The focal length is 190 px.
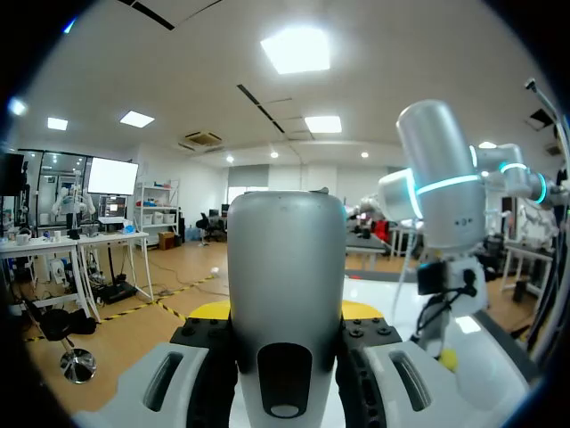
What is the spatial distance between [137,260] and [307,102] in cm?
392.9

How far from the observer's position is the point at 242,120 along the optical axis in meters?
3.012

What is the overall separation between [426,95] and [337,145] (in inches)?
95.39

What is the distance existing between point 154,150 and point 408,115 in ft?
17.335

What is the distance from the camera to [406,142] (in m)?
0.198

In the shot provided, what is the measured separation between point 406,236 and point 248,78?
15.453 ft

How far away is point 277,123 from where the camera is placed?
313.4cm

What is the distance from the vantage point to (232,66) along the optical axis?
1528 mm

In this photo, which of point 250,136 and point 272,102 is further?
point 250,136

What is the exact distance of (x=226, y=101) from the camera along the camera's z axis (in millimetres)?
2303

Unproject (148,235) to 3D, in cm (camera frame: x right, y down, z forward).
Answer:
(-132.6, 14.4, 140.9)

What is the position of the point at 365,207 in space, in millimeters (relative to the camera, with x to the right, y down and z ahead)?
(681, -118, 1595)

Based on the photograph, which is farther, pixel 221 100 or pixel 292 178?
pixel 292 178

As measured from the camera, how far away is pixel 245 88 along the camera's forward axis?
2.014 metres

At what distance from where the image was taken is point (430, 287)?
18.1cm

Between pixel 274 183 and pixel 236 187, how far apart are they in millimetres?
1239

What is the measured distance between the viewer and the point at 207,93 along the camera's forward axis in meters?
2.012

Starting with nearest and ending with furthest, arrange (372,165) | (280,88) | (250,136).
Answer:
(280,88)
(250,136)
(372,165)

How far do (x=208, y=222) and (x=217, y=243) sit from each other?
705 millimetres

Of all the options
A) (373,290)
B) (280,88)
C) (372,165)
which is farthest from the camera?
(372,165)

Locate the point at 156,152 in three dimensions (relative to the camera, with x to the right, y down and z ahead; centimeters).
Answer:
(-341.6, -175.7, 372.6)

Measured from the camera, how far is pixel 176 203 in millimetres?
4321

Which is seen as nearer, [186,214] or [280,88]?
[280,88]
